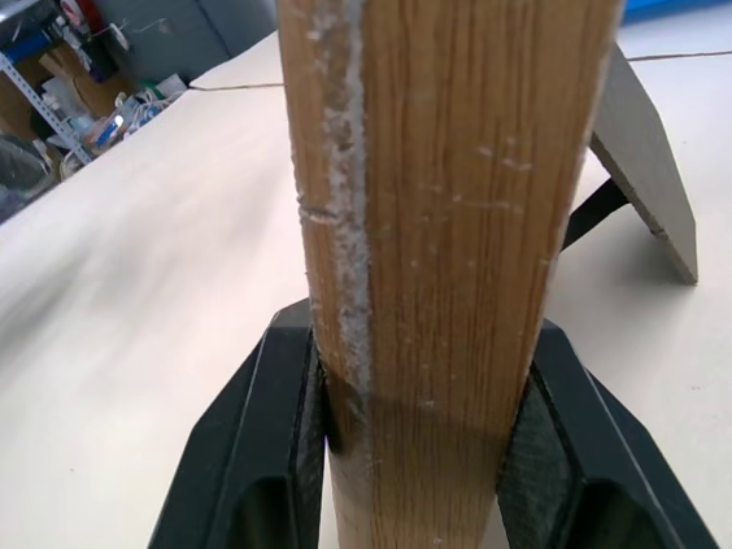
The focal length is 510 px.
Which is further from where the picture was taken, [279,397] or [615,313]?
[615,313]

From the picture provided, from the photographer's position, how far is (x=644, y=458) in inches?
2.32

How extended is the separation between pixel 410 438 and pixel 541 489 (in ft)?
0.057

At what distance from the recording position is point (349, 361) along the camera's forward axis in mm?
63

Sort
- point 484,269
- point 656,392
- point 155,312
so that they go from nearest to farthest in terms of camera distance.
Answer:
1. point 484,269
2. point 656,392
3. point 155,312

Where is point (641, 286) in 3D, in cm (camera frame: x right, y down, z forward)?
(7.9, 0.3, 14.6)

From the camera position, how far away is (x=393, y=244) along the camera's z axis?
55mm

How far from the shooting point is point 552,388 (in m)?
0.065

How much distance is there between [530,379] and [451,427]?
1.2cm

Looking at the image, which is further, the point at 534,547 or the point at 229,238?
the point at 229,238

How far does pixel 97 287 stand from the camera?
34.9 centimetres

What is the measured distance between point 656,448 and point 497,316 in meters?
0.024

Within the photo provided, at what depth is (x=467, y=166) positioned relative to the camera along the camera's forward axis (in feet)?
0.173

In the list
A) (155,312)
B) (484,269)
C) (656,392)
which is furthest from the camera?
(155,312)

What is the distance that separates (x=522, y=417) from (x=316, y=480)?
0.029 m

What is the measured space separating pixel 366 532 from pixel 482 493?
0.071ft

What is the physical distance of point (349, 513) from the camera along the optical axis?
8.5cm

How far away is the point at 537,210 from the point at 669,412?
9.4 centimetres

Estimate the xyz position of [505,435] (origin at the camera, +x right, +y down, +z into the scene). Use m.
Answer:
(0.019, 0.022, 0.070)

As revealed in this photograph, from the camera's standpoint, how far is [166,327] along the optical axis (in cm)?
26.0

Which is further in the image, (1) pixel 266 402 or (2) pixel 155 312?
(2) pixel 155 312

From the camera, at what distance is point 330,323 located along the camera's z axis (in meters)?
0.062

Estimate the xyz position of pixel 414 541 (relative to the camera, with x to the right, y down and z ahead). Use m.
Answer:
(0.008, 0.046, 0.089)
